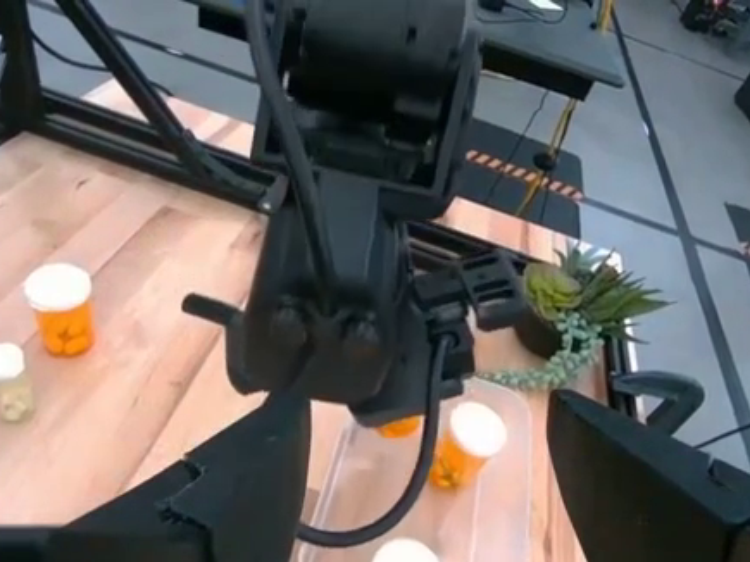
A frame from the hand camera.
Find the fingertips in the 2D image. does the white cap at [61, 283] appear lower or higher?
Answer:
higher
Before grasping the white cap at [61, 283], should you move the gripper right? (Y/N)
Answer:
N
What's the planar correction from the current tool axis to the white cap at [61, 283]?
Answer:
10.2 inches left / 2.9 inches down
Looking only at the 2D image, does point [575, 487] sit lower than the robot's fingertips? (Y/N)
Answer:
Y
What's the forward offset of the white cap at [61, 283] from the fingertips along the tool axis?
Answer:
12.3 inches
